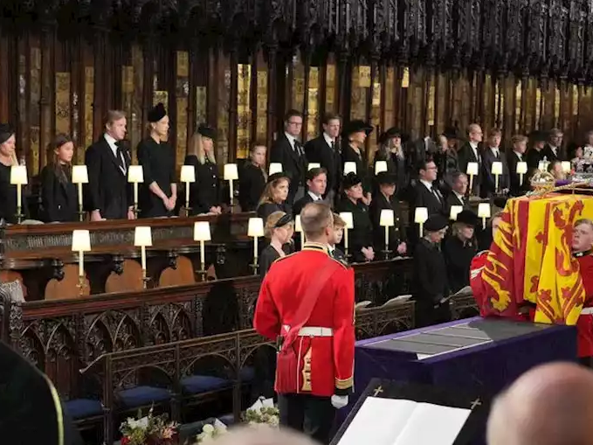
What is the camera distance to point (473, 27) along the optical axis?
2021cm

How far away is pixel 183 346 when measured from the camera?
376 inches

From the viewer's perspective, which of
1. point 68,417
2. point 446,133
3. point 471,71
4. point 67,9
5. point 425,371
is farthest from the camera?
point 471,71

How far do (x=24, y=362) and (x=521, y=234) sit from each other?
621 cm

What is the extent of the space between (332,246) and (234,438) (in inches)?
254

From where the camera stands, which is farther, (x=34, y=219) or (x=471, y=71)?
(x=471, y=71)

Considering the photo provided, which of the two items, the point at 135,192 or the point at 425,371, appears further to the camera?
the point at 135,192

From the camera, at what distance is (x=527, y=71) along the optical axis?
22.9m

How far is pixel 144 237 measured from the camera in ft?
34.6

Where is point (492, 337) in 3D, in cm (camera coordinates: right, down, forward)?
(109, 64, 788)

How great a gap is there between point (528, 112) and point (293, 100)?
685cm

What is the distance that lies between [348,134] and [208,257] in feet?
16.6

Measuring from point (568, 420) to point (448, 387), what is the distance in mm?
4120

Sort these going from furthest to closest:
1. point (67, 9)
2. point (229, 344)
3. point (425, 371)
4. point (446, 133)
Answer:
point (446, 133), point (67, 9), point (229, 344), point (425, 371)

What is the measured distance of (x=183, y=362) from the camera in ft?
31.4

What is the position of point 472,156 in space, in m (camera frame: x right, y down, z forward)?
(2.25, -0.84, 18.10)

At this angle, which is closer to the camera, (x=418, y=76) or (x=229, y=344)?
(x=229, y=344)

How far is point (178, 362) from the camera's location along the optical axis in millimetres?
9486

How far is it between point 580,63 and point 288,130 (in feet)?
32.4

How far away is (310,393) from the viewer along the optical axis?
7.55 m

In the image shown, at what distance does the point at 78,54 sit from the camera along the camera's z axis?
1533 centimetres

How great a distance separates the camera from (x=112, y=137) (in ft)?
43.4

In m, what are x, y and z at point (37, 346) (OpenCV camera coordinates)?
(-1.64, 0.78, 8.92)
